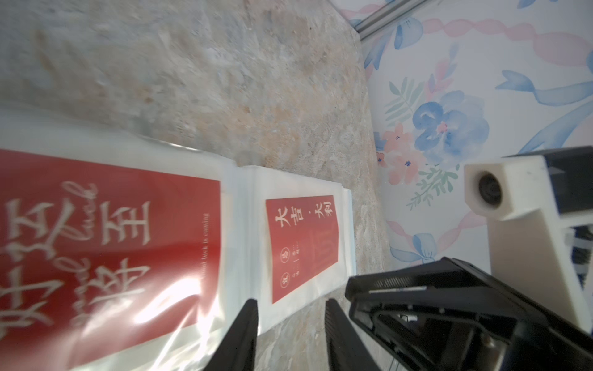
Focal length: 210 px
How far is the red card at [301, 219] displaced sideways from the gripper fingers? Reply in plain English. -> I'd say 1.1 cm to the right.
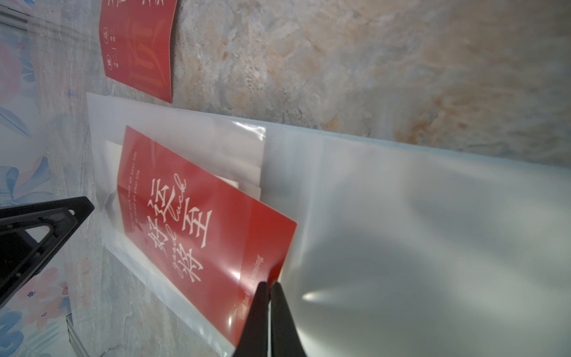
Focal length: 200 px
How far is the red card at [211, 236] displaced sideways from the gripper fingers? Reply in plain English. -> I'd say 3.7 cm to the left.
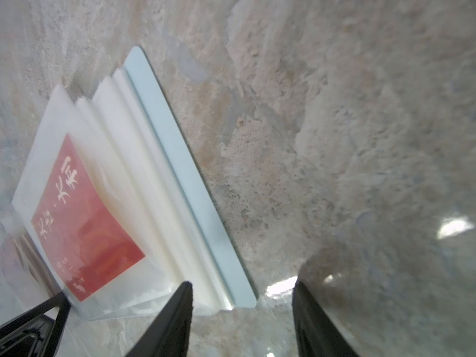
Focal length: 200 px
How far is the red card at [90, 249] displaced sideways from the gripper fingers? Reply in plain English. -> I'd say 13.5 cm to the left.
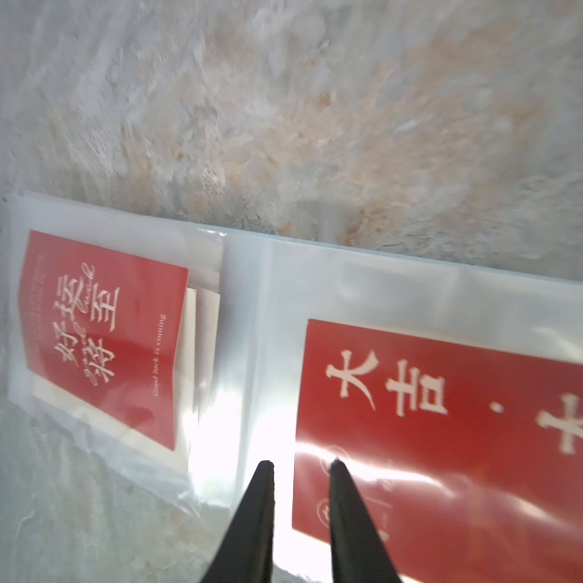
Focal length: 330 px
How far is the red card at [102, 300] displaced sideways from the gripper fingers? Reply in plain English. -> I'd say 11.5 cm to the left.
